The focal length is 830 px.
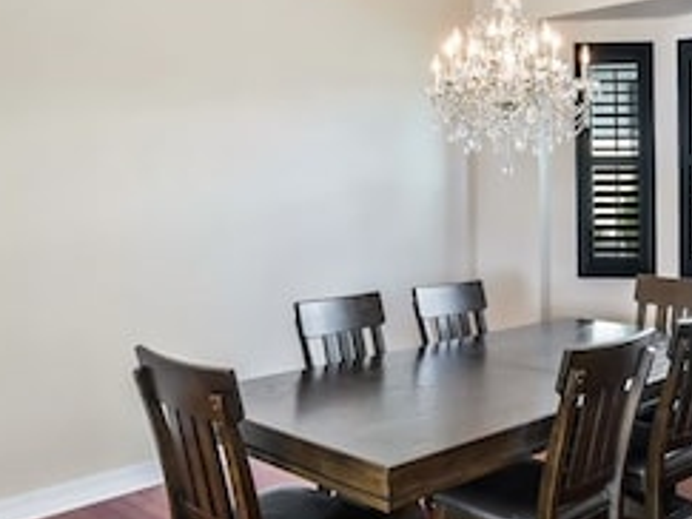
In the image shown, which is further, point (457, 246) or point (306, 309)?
point (457, 246)

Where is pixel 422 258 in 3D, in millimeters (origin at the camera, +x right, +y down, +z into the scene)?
(533, -24, 5537)

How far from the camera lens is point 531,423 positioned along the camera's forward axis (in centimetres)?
251

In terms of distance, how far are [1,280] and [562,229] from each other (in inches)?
138

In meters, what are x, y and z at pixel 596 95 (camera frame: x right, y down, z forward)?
(1.75, -1.14, 5.51)

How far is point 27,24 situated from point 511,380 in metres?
2.63

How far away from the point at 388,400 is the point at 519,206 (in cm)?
323

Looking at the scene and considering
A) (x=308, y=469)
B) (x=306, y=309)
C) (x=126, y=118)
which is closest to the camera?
(x=308, y=469)

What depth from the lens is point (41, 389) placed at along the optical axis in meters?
3.97

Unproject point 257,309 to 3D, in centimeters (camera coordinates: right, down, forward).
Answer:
(-46, 26, 468)

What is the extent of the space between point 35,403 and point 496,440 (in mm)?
2377

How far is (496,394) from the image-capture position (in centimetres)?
282

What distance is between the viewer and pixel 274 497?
2.80m

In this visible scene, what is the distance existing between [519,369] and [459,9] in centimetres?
332

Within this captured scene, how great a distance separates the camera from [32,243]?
3.88 metres

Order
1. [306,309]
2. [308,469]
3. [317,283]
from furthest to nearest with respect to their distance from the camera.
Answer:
[317,283] > [306,309] > [308,469]

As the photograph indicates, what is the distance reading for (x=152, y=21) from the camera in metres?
4.17

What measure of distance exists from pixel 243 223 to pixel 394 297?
49.2 inches

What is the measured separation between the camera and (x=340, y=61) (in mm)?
4990

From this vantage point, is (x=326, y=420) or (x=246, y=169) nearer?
(x=326, y=420)

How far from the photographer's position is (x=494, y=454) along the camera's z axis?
241 centimetres

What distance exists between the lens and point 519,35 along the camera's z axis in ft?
10.9
